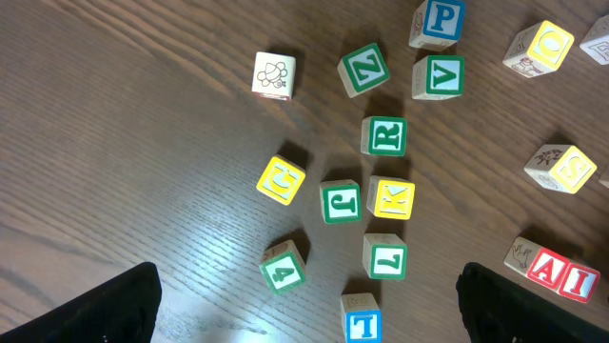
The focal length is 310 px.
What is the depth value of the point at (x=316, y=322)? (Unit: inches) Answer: 11.4
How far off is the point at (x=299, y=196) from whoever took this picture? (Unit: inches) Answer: 10.9
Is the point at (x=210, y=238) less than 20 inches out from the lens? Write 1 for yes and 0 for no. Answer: 1
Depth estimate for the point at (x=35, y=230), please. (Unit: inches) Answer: 10.7
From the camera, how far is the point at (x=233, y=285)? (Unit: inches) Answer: 11.2
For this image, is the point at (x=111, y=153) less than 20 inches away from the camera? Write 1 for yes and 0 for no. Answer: 1
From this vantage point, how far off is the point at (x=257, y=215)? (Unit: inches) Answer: 10.9
